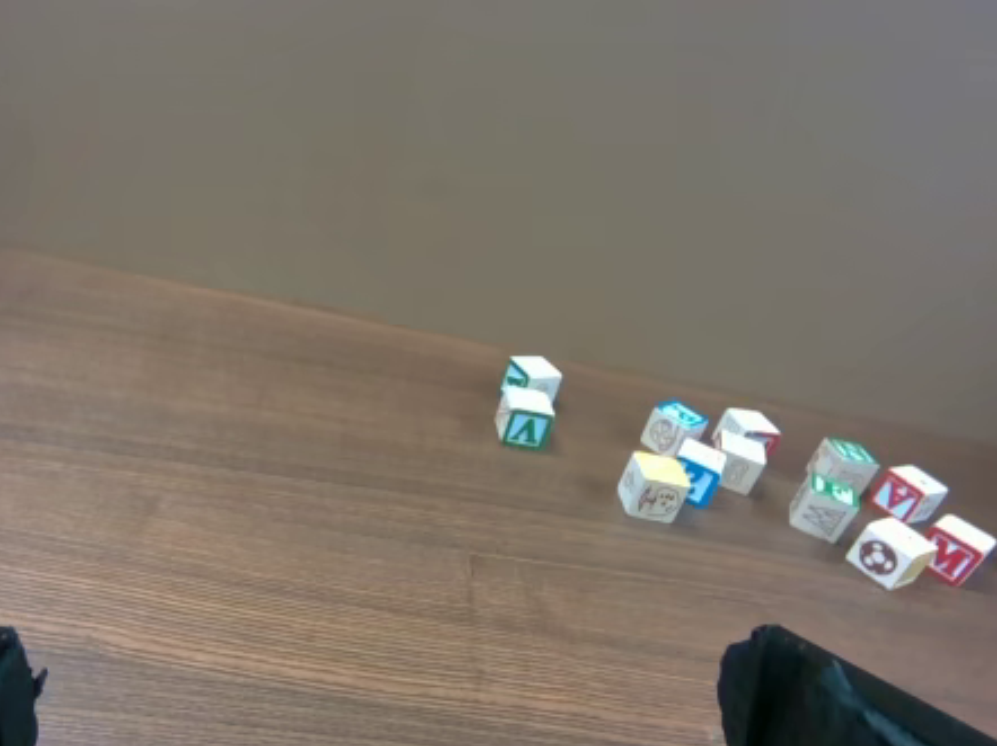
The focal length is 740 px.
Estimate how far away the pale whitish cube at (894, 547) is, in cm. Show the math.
Physical span ≈ 3.8 cm
Endpoints: (875, 578), (908, 527)
Apparent span = √((908 - 875)² + (578 - 527)²) = 61 px
Depth = focal length × physical span / apparent span = 740 × 3.8 / 61 = 46.1 cm
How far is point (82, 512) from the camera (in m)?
0.36
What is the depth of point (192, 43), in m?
0.53
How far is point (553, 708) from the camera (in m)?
0.32
